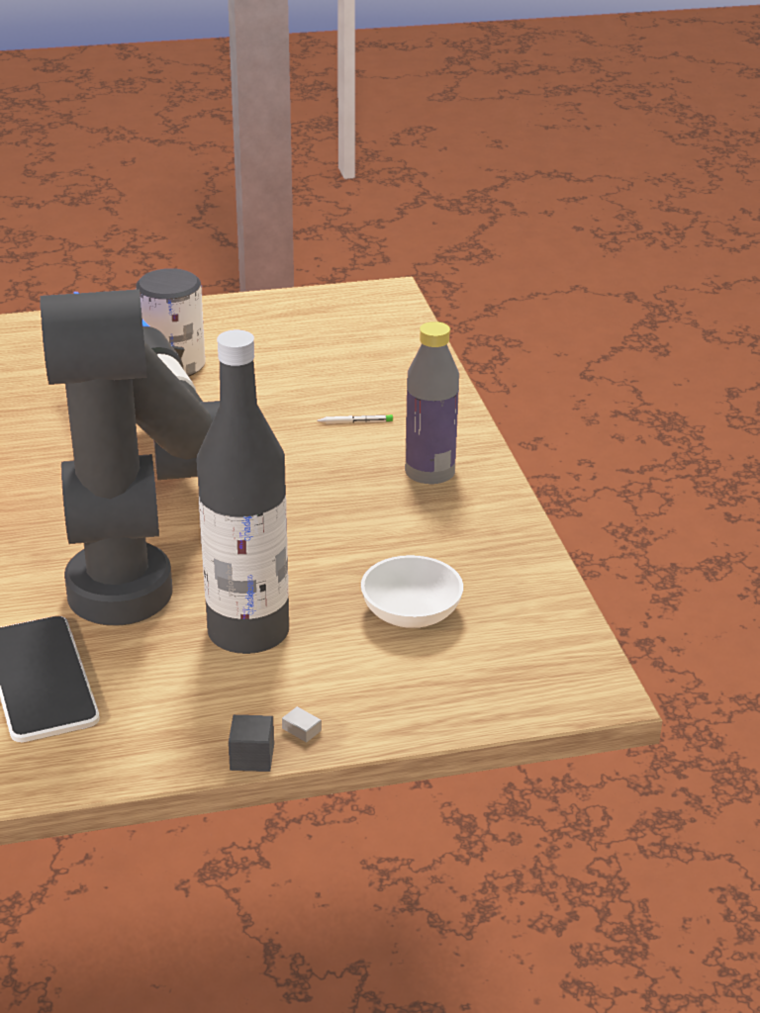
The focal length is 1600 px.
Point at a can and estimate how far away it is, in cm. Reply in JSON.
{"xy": [175, 312], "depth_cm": 181.8}
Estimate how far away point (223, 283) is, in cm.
419.6
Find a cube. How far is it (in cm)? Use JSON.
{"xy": [251, 743], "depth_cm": 130.6}
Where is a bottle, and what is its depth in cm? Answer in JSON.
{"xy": [242, 511], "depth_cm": 136.6}
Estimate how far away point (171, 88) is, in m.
5.43
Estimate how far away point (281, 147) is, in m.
3.46
